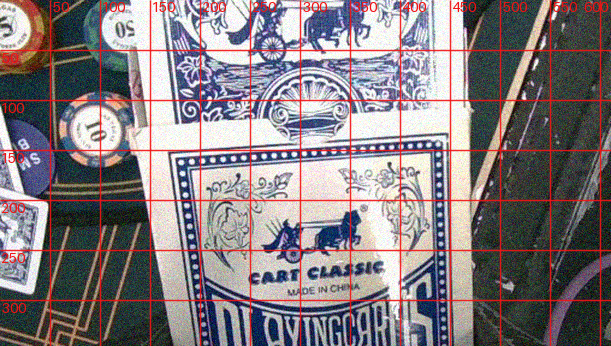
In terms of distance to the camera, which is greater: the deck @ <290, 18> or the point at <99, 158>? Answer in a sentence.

The point at <99, 158> sits farther back.

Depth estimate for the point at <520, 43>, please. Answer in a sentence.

I'd say 12.4 inches.

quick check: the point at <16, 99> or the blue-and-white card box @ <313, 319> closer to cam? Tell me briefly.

Closer: the blue-and-white card box @ <313, 319>

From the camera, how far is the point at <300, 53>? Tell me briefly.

Somewhere near 4.0 inches.

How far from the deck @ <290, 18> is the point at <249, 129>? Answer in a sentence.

It's about 0.9 inches.

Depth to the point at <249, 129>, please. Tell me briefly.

3.9 inches from the camera.

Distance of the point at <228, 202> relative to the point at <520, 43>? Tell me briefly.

Straight line: 10.8 inches.

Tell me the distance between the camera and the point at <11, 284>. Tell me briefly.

About 13.0 inches.

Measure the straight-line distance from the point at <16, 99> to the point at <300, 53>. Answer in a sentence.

The distance is about 10.9 inches.

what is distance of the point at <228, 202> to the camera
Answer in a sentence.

It's about 4.0 inches away.

